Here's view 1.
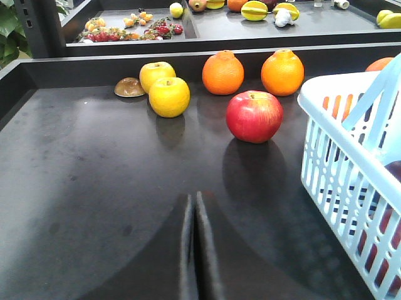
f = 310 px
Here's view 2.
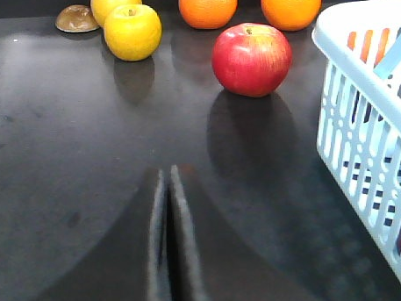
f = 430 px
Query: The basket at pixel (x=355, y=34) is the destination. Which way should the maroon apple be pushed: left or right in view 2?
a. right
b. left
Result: a. right
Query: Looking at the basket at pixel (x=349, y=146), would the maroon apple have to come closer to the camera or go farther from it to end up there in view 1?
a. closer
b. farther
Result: a. closer
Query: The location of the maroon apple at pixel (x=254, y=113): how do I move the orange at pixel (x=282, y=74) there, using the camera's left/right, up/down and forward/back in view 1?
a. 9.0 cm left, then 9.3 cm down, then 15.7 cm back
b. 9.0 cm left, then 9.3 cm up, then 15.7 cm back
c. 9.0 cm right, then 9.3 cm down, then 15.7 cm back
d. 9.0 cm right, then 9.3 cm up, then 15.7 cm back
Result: a. 9.0 cm left, then 9.3 cm down, then 15.7 cm back
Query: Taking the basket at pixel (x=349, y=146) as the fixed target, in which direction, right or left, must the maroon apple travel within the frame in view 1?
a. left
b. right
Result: b. right
